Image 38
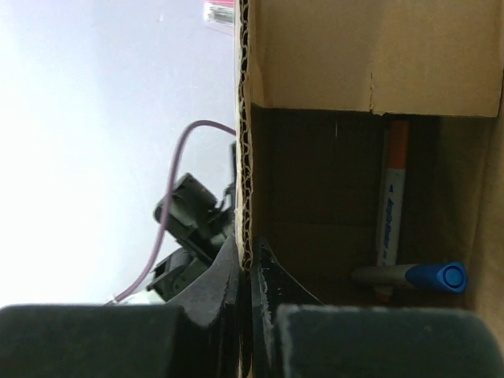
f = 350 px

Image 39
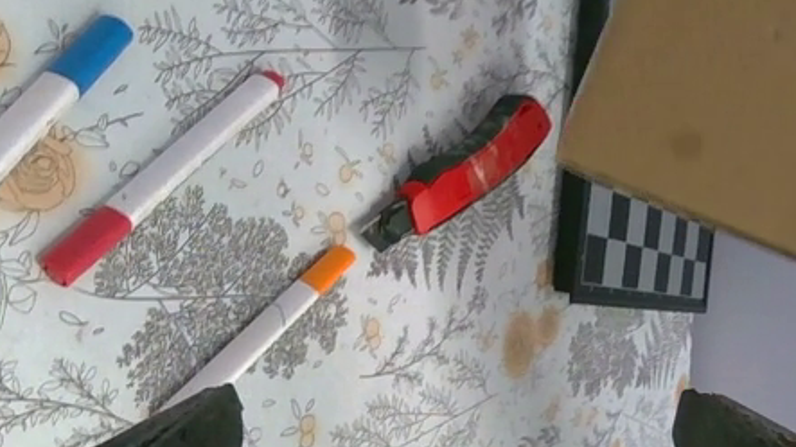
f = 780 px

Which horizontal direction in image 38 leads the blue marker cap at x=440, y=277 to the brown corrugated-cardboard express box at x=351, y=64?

left

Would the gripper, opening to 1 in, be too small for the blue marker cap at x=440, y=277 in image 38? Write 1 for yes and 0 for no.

0

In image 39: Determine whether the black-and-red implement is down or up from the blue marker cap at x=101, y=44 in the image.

down

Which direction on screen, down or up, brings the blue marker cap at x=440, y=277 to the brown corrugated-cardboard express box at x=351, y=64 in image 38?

up

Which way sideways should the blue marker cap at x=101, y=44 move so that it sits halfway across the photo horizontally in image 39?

right

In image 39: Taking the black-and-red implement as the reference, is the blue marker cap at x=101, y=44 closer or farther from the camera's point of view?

closer

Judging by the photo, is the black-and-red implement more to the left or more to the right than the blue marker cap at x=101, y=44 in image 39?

right

